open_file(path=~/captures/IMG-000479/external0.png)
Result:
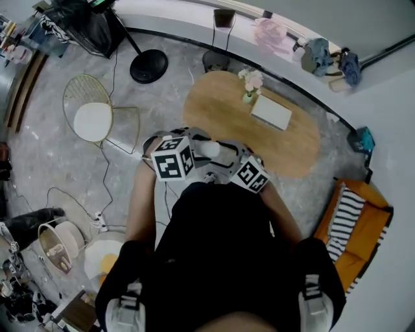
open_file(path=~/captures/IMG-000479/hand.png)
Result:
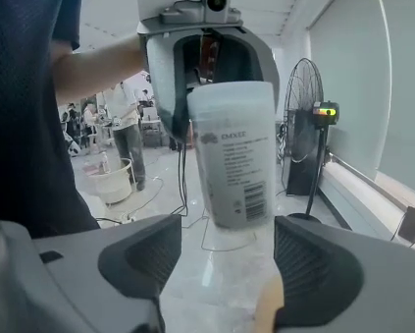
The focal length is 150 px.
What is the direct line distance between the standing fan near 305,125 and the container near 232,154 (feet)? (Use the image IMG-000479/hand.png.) ~5.5 ft
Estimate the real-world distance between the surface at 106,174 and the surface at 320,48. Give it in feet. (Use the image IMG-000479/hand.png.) ~11.2 ft
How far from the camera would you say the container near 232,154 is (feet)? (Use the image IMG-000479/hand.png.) ~0.3 ft
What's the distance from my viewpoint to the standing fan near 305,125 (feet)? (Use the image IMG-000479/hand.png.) ~4.4 ft
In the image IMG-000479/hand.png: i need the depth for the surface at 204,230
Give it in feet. ~4.5 ft
